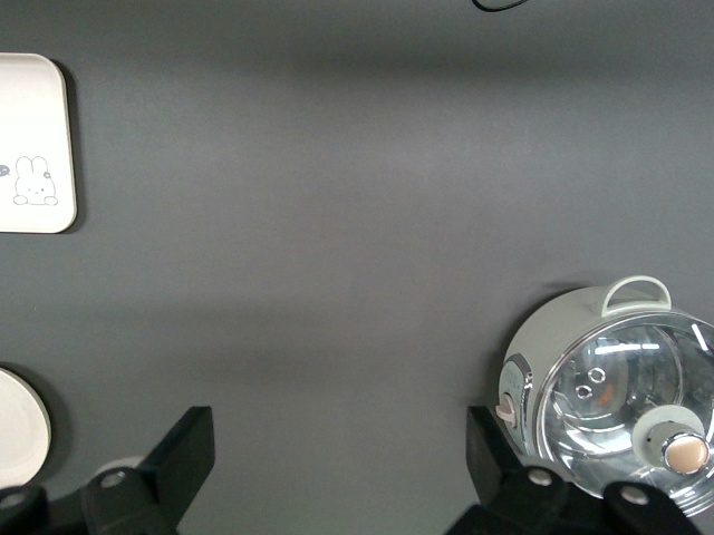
What depth does the camera see the point at column 12, row 352 at?
=> ~60.8 centimetres.
Order the point at column 13, row 386 and the point at column 609, row 55 by distance to the camera: which is closest?
=> The point at column 609, row 55.
How far is the point at column 25, row 457 from me, looking through this camera?
=> ~61.9 centimetres.
Work out how far the point at column 488, row 26 is from the camera's viewpoint.
=> ~51.9 centimetres.
What's the camera depth reading for the point at column 484, row 27?
=> ~51.9 centimetres.
Is the point at column 587, row 396 in excess of 80 centimetres from the lens?
=> No.
